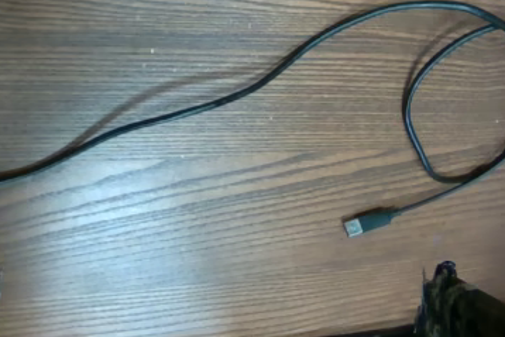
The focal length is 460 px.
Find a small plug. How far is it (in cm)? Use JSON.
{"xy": [371, 220], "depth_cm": 38.4}
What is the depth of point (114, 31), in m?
0.283
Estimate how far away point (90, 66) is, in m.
0.289
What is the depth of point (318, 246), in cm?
39.3
